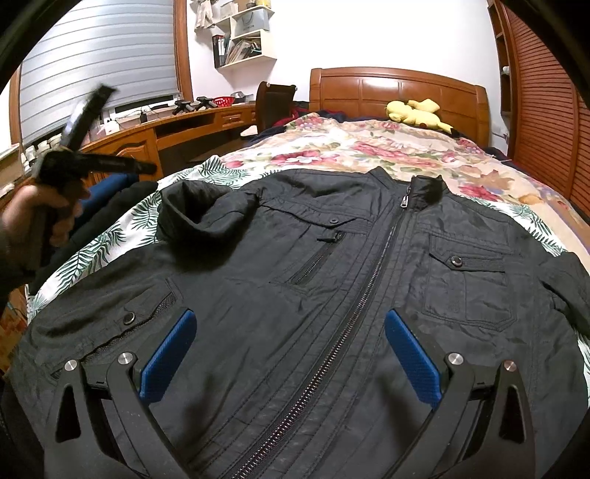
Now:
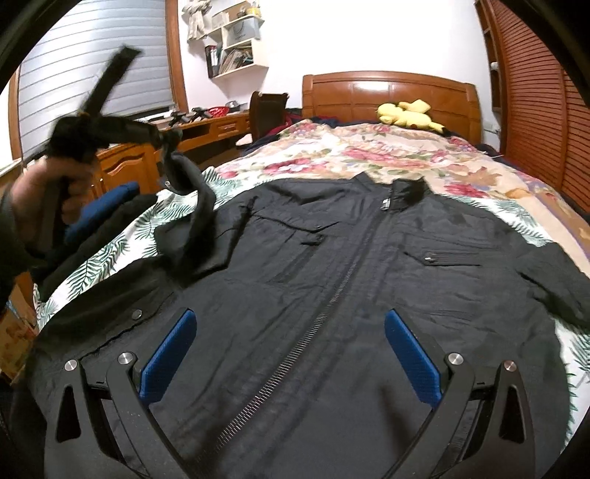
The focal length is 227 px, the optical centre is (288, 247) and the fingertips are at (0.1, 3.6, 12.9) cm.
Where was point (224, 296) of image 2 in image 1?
[230, 297]
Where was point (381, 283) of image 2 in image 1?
[409, 288]
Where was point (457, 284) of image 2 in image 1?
[485, 291]
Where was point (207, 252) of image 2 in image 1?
[210, 246]
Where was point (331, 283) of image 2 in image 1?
[355, 287]
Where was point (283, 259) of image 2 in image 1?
[298, 258]
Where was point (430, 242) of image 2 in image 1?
[454, 244]
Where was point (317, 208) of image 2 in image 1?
[332, 202]
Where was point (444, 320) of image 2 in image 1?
[476, 330]
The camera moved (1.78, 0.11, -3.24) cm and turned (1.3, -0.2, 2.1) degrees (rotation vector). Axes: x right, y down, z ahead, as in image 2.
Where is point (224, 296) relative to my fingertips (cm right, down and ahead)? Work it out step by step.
In image 1: (230, 297)
Lens distortion: too large to triangulate
Estimated depth ≈ 21.2 cm
Right of the camera ≈ -6.3 cm
Down from the camera ≈ 4.7 cm
From the fingertips = (right, down, depth) − fingertips = (-6.3, 4.7, 21.2) − (0.1, 3.6, 12.9) = (-6.4, 1.1, 8.3) cm
If I closed now, would that point be between the fingertips? no
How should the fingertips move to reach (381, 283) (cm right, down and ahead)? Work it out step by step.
In image 1: (409, 288)
Lens distortion: too large to triangulate
Estimated depth ≈ 21.6 cm
Right of the camera ≈ 9.5 cm
Down from the camera ≈ 3.7 cm
From the fingertips = (right, down, depth) − fingertips = (9.5, 3.7, 21.6) − (0.1, 3.6, 12.9) = (9.4, 0.1, 8.7) cm
If I closed now, would that point be between the fingertips? no
